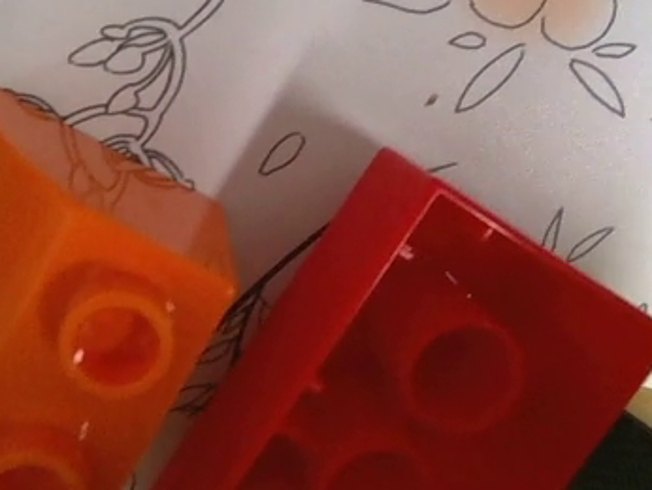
(1) From fingertips to the red lego at column 436, row 372, what's the distance? I need it in cm. Number only.
Solution: 2.9
